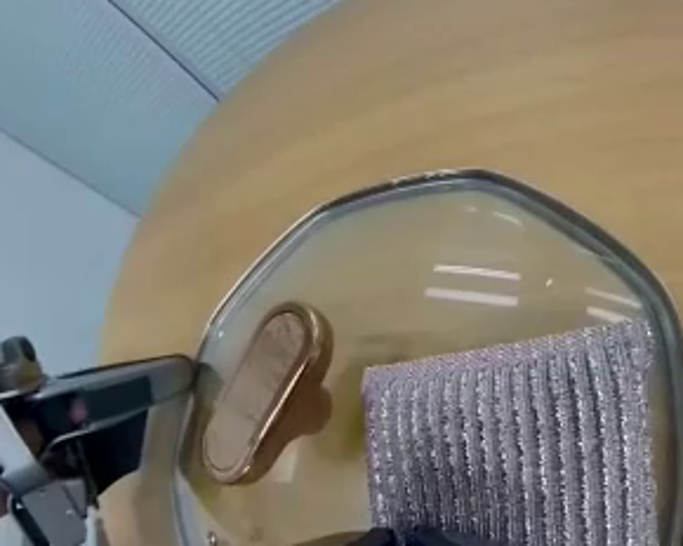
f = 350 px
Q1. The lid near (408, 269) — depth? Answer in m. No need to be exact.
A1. 0.20 m

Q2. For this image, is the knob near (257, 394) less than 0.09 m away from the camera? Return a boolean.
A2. false

